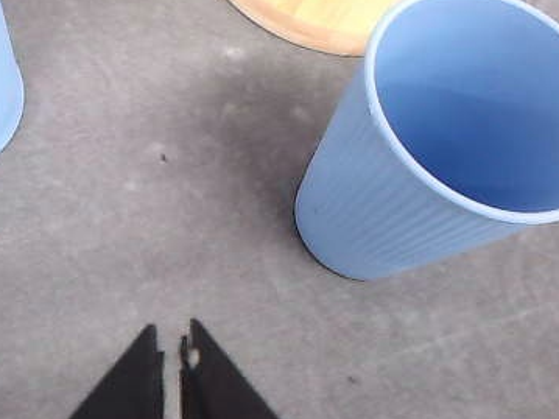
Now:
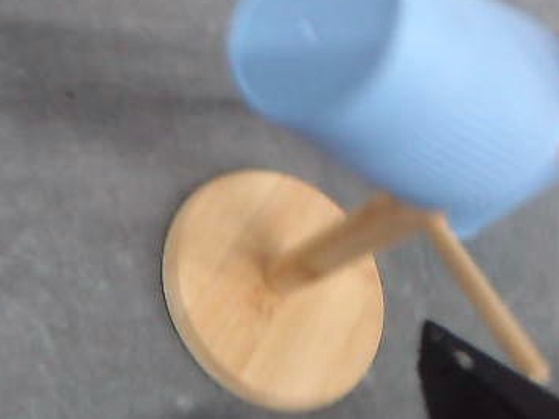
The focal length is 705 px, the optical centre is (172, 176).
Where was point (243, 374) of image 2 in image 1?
[298, 13]
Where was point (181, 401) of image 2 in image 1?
[230, 50]
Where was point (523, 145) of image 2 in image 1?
out of view
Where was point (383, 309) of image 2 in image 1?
out of view
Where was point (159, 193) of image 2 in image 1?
out of view
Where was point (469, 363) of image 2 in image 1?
on the gripper
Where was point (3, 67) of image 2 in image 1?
out of view
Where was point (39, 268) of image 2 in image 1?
out of view
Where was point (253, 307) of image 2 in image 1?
out of view
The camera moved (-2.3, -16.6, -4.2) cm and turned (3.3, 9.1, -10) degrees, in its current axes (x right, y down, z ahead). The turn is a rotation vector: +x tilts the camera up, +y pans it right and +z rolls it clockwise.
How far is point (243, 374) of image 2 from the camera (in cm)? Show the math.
In image 1: (298, 13)
Lens distortion: small
With the camera's turn undone = (298, 13) rotated by (-3.3, -9.1, 10) degrees = (207, 72)
Parallax in y = 72 - 374 = -302 px
Pixels from centre = 72 - 176 = -104 px
Depth = (focal length * move down - pixels from centre * move ahead) / parallax = (705 * (-16.6) - (-104) * (-4.2)) / (-302) = (-11703 - 436.8) / (-302) = -12139.8 / (-302) = 40.2 cm
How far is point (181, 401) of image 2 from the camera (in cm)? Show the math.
In image 1: (230, 50)
Lens distortion: small
With the camera's turn undone = (230, 50) rotated by (-3.3, -9.1, 10) degrees = (136, 94)
Parallax in y = 94 - 401 = -307 px
Pixels from centre = 94 - 176 = -82 px
Depth = (focal length * move down - pixels from centre * move ahead) / parallax = (705 * (-16.6) - (-82) * (-4.2)) / (-307) = (-11703 - 344.4) / (-307) = -12047.4 / (-307) = 39.2 cm
